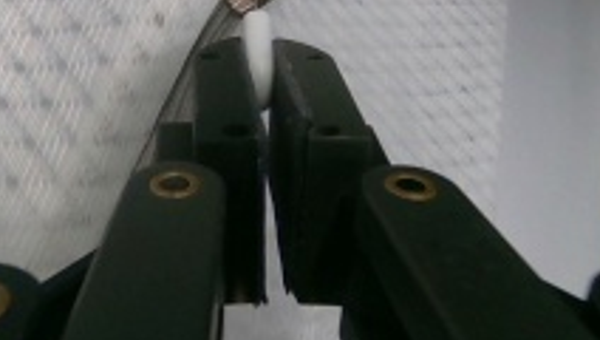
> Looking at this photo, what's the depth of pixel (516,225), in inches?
It's 7.4 inches away.
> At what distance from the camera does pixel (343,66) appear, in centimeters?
I'd say 17.1 centimeters.
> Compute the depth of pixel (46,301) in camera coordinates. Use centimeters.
6.3 centimeters, roughly.
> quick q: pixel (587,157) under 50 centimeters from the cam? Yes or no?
Yes
